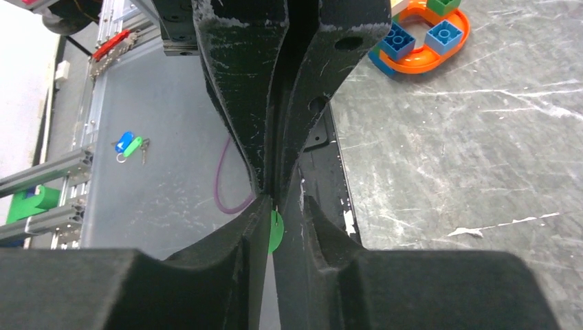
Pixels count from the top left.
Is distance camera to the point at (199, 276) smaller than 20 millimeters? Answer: No
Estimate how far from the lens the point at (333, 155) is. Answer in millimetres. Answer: Around 429 millimeters
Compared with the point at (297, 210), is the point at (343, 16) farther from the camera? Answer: No
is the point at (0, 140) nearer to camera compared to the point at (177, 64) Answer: No
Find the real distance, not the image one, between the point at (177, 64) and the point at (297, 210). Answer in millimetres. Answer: Around 427 millimeters
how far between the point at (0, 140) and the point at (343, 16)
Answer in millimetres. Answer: Around 2661 millimeters
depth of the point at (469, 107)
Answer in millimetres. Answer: Around 386 millimeters
